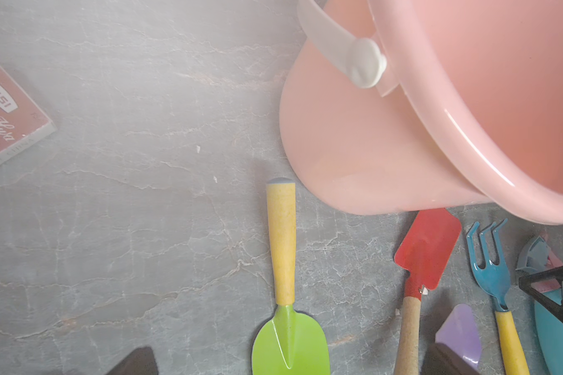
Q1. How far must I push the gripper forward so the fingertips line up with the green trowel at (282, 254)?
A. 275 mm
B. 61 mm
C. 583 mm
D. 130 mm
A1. D. 130 mm

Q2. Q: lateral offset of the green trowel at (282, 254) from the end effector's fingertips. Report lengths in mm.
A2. 6 mm left.

